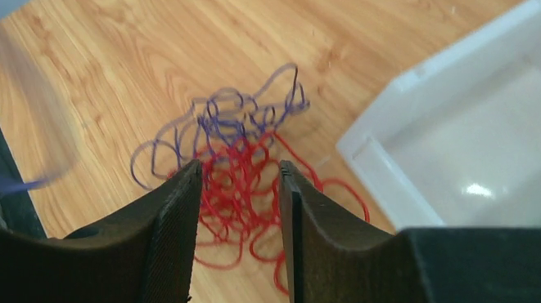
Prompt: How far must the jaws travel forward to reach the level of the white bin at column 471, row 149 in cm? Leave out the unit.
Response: 7.0

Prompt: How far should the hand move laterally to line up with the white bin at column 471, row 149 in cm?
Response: 16.4 right

